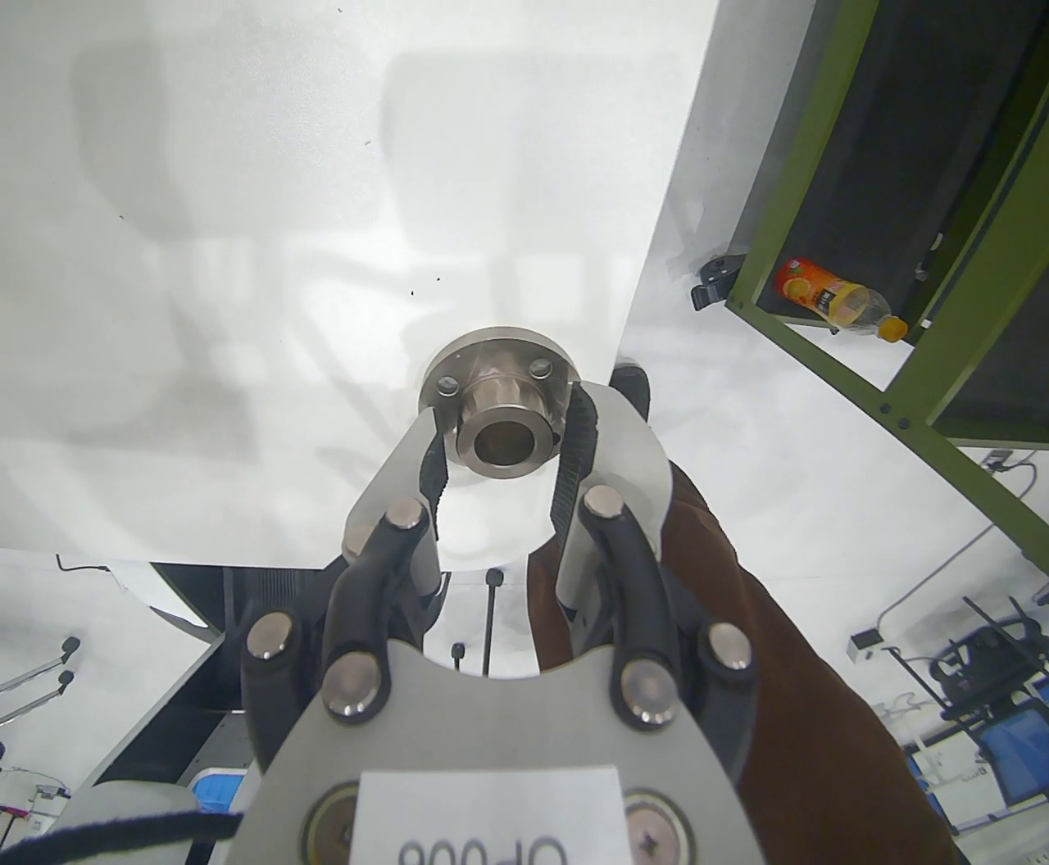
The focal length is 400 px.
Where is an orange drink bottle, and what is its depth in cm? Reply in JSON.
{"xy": [836, 298], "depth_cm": 52.2}
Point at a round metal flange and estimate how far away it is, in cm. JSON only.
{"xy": [500, 409], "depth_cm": 11.3}
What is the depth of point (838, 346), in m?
0.828
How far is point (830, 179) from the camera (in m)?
0.512
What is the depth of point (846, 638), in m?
1.749
